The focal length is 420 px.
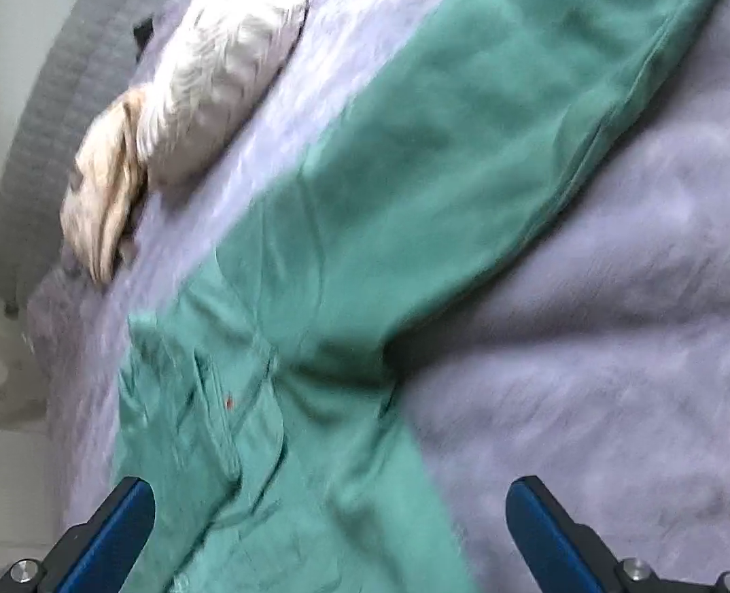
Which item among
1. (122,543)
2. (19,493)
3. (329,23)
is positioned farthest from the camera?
(19,493)

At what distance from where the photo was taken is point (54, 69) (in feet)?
3.586

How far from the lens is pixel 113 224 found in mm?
739

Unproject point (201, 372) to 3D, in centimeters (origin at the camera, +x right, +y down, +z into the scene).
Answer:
(-14.3, 6.4, 34.3)

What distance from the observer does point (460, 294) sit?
0.183 m

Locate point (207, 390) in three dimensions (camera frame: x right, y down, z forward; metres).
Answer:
(-0.134, 0.078, 0.331)

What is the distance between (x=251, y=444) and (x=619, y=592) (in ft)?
0.867

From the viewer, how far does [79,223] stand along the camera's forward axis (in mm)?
796

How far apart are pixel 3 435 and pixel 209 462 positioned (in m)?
2.521

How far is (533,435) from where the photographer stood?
14.1 cm

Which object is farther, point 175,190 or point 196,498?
point 175,190

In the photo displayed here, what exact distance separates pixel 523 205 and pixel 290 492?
0.205 metres

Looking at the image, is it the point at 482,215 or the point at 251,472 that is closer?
the point at 482,215

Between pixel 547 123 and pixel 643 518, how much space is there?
0.168m

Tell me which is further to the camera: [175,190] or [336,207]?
[175,190]

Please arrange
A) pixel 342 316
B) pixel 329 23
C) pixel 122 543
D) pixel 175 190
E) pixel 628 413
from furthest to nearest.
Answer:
1. pixel 175 190
2. pixel 329 23
3. pixel 342 316
4. pixel 628 413
5. pixel 122 543

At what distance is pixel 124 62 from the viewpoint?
119.1cm

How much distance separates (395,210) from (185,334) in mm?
248

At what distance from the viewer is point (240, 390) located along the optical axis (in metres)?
0.299

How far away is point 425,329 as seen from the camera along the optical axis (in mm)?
197

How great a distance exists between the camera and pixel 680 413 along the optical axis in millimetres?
103

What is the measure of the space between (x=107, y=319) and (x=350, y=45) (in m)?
0.686

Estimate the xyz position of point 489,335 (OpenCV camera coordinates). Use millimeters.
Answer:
(53, 15, 171)
